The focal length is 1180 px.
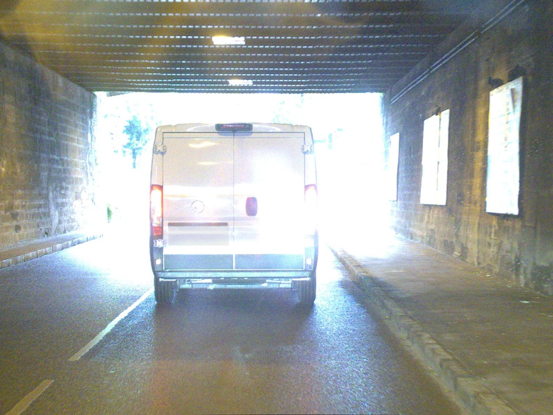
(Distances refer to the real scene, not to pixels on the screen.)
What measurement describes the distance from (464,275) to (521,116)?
2.42 metres

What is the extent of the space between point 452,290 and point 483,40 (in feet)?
21.0

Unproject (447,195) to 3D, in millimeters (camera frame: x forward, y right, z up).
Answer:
(23231, 3365, 232)

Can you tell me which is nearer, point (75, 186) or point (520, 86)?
point (520, 86)

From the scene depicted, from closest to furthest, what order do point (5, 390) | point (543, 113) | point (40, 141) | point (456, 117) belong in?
point (5, 390) → point (543, 113) → point (456, 117) → point (40, 141)

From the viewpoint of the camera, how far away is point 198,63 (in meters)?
29.8

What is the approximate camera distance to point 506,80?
55.6 feet

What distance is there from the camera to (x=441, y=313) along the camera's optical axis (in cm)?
1218

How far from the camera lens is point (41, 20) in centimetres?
2236

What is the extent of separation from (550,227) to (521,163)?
6.66ft

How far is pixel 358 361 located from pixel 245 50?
57.5 ft

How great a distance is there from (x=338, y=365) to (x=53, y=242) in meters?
16.7

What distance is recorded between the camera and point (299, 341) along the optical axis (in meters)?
11.2

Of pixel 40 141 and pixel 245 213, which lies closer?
pixel 245 213

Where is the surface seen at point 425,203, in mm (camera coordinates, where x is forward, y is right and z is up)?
(27063, 3423, 88)

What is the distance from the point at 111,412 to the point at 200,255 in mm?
5788

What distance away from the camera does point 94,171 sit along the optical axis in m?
33.9

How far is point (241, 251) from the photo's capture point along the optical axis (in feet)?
44.7

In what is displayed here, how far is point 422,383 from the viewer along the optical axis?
892 cm

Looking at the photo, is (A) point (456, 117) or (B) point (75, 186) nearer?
(A) point (456, 117)

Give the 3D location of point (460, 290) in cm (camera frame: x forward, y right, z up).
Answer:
(1460, 227, -102)

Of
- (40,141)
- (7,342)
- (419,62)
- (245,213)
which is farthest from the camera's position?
(419,62)

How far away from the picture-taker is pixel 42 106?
26827mm
